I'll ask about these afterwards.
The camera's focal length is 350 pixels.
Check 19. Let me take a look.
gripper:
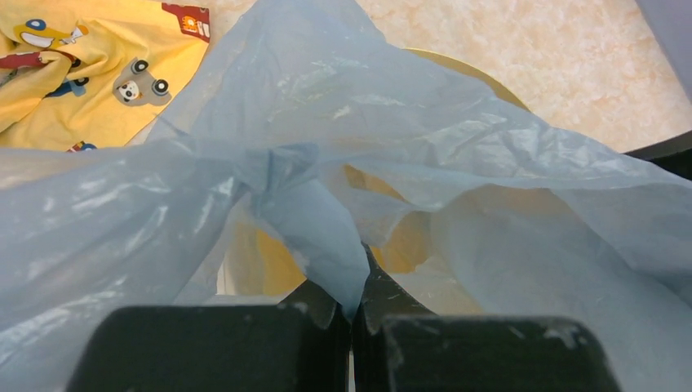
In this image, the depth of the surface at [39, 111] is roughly 433 millimeters.
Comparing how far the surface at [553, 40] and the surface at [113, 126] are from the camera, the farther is the surface at [553, 40].
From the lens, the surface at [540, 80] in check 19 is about 540 millimeters away.
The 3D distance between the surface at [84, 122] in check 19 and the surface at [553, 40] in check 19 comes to 686 millimeters.
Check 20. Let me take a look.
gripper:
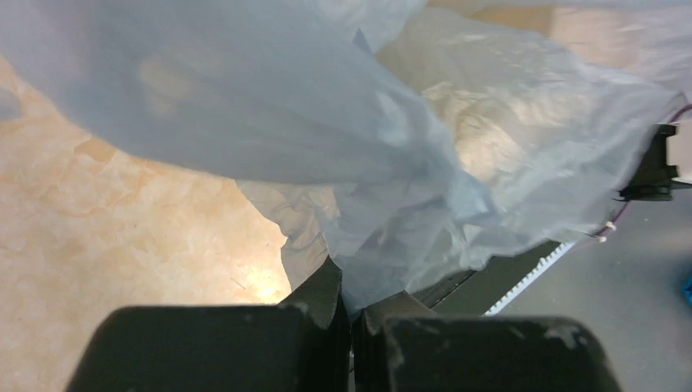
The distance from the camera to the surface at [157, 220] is 347 millimeters.
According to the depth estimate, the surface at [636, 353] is 562 millimeters from the camera.
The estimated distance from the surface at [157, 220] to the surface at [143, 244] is 26 millimeters.
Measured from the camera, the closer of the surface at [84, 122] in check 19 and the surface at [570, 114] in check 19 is the surface at [84, 122] in check 19.
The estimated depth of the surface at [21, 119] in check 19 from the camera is 429 millimeters.
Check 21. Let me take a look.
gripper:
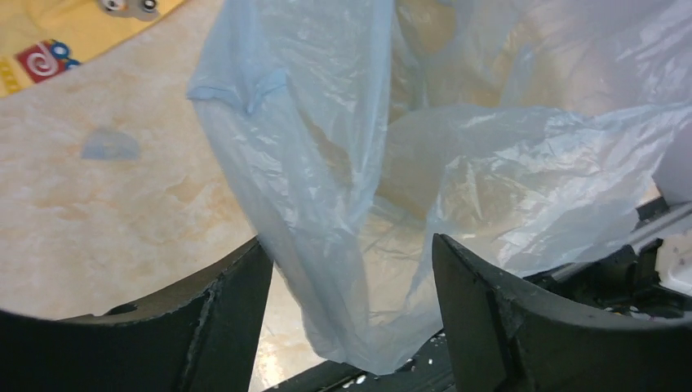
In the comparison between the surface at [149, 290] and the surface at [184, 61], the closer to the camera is the surface at [149, 290].
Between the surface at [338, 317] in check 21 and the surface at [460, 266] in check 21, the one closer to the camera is the surface at [460, 266] in check 21.
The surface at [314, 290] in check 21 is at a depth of 142 millimeters.
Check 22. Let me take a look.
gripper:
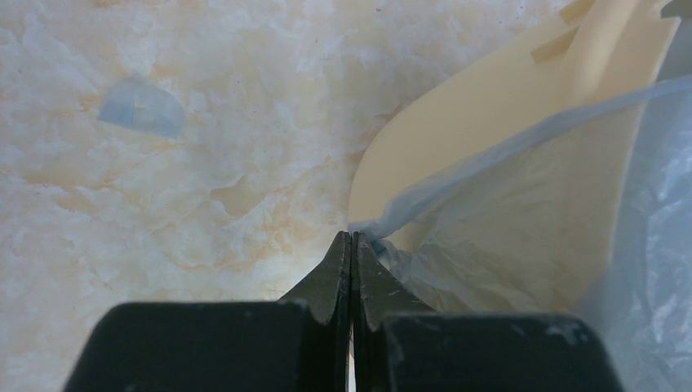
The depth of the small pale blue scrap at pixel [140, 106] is 261 millimeters.
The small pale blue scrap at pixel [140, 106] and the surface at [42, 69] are 65 millimeters apart.
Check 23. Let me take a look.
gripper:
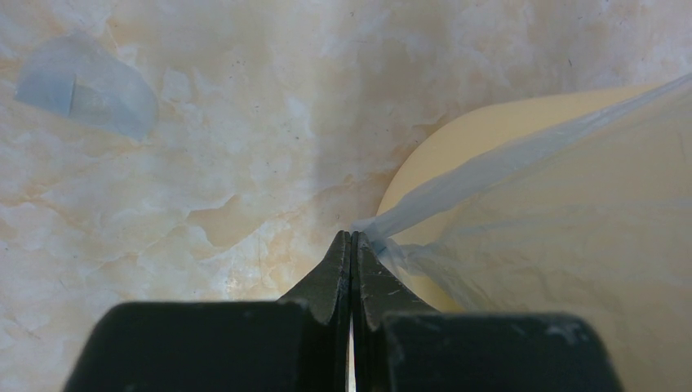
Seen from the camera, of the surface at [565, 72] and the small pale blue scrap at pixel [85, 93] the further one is the surface at [565, 72].
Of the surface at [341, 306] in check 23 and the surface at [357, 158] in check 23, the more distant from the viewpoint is the surface at [357, 158] in check 23.
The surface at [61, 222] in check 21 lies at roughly 367 millimeters from the camera.
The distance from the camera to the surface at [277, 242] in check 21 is 136 millimeters.
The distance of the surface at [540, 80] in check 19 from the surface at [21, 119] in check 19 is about 712 millimeters.
